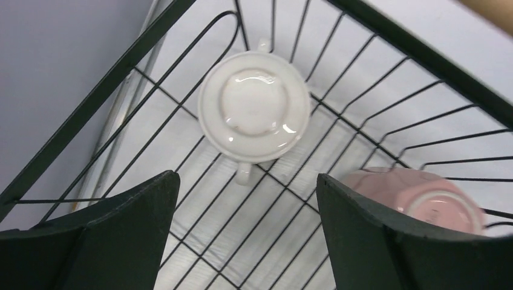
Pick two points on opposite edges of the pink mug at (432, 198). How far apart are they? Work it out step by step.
Actual size ~ 11.9 cm
Edges: (352, 172), (485, 216)
Apparent size = sqrt((485 - 352)**2 + (216 - 172)**2) = 140 px
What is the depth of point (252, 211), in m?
0.294
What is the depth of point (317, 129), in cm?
30.5
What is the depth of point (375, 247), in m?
0.075
